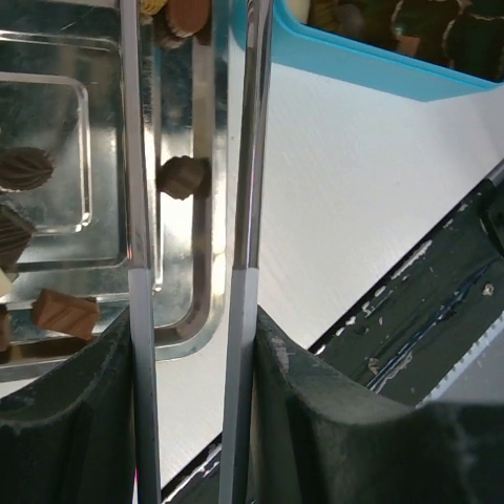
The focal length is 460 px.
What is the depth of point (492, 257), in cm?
39.3
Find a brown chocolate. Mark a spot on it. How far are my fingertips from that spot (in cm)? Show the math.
Where the fingertips would meet: pixel (194, 310), depth ≈ 14.9 cm
Brown chocolate: pixel (64, 314), depth ≈ 26.2 cm
Ahead = object depth - fingertip depth = 26.2 - 14.9 = 11.3 cm
Right of the fingertips ≈ -7.6 cm
Down from the fingertips ≈ 1.6 cm
Total distance = √(ahead² + right² + down²) = √(11.3² + (-7.6)² + 1.6²) = 13.7 cm
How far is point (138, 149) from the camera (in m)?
0.112
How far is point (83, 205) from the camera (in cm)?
27.2
